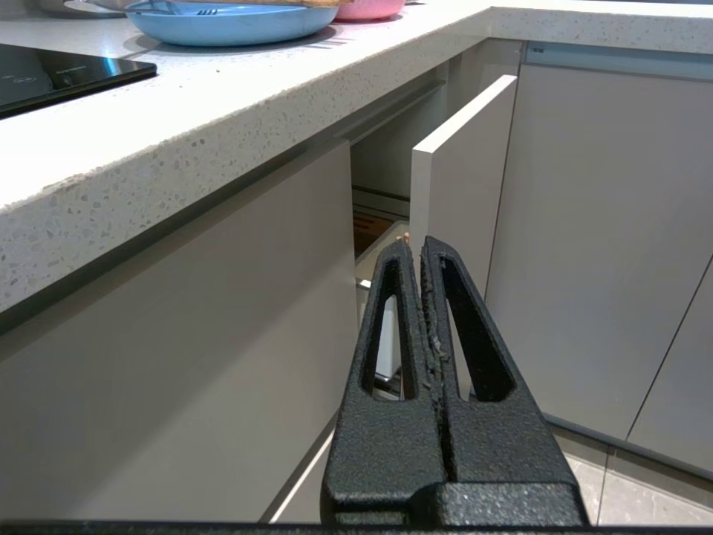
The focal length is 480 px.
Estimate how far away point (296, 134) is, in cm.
33.5
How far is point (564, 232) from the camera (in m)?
0.773
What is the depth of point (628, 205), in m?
0.706
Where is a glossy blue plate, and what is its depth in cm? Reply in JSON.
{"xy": [236, 24], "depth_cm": 39.3}
